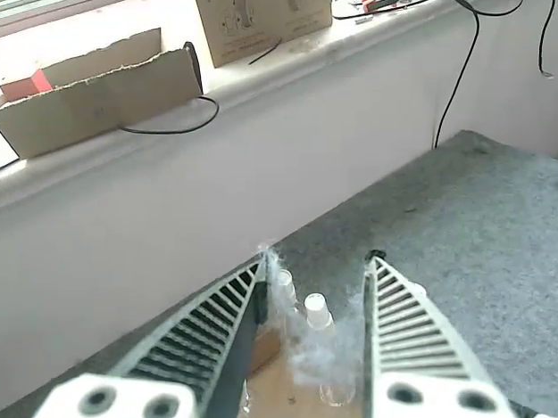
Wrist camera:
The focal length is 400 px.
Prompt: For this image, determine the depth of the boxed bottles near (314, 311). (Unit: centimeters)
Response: 32.9 centimeters

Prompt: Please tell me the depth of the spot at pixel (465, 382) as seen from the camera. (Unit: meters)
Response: 0.075 meters

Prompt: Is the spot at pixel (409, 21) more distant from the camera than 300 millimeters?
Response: yes

